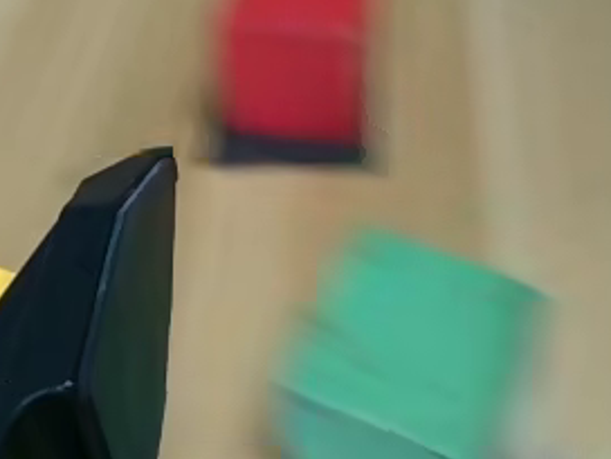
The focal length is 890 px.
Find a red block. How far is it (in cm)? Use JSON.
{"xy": [295, 30], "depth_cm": 23.3}
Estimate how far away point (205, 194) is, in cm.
23.9
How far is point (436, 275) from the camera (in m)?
0.169
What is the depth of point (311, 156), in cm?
24.7
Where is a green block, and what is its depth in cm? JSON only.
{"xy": [398, 379], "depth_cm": 15.7}
